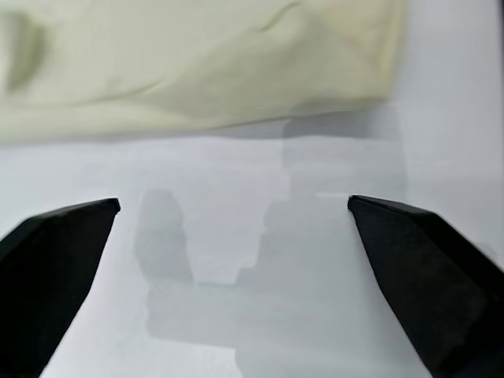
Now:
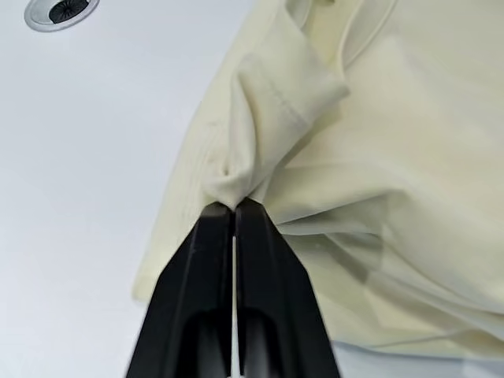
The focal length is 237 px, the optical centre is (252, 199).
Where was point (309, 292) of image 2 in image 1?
on the gripper
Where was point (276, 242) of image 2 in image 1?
on the gripper
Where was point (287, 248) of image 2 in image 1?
on the gripper
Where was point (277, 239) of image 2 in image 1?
on the gripper
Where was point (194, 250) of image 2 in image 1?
on the gripper
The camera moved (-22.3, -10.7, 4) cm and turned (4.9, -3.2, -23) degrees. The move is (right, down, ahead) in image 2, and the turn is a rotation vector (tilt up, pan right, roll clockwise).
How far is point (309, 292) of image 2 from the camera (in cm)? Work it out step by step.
Same point in image 1: it moves with the camera, so can't triangulate
Depth by eye ≈ 5.8 cm
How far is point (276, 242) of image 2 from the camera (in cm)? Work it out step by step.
Same point in image 1: it moves with the camera, so can't triangulate
Depth by eye ≈ 6.8 cm
